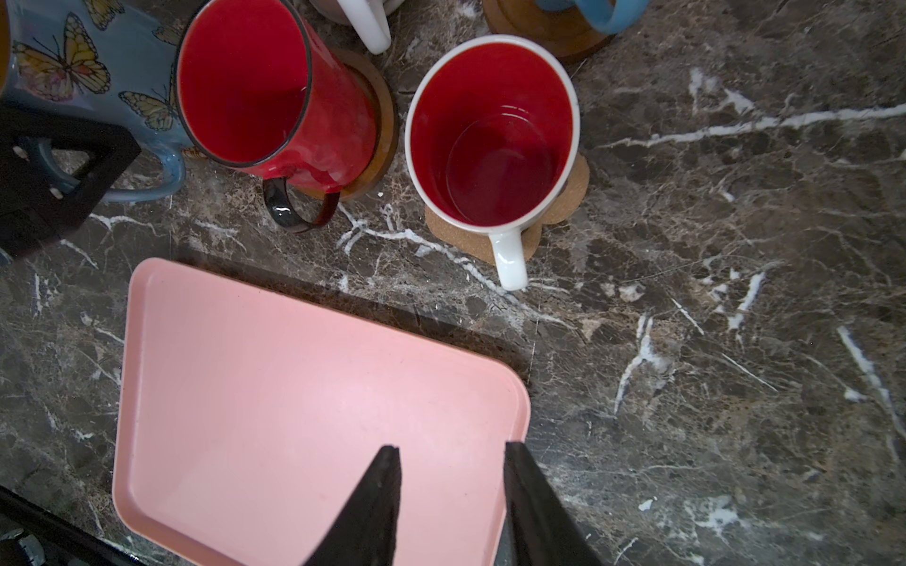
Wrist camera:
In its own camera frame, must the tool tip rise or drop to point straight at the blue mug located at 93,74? up
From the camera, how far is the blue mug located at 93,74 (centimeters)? 19.1
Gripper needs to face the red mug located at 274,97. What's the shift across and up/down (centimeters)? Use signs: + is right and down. -13.0, -9.5
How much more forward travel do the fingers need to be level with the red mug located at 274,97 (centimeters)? 20.9
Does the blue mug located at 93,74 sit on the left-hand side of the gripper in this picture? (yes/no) yes
